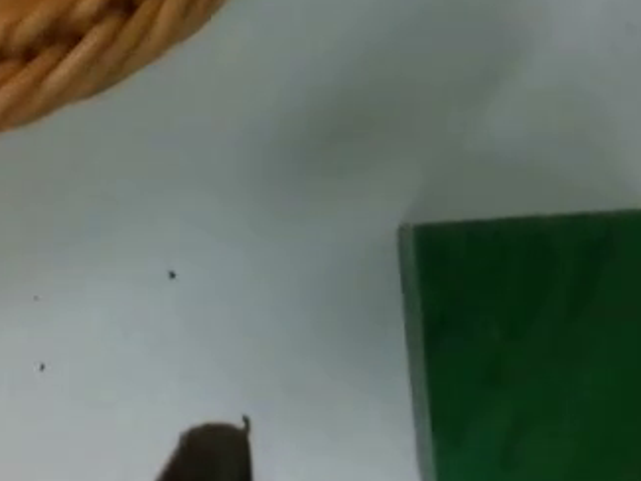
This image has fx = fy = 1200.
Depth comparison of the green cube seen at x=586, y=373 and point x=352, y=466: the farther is point x=352, y=466.
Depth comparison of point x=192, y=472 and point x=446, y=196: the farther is point x=446, y=196.
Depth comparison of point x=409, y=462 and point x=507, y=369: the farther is point x=409, y=462.
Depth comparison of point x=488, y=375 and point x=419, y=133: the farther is point x=419, y=133.
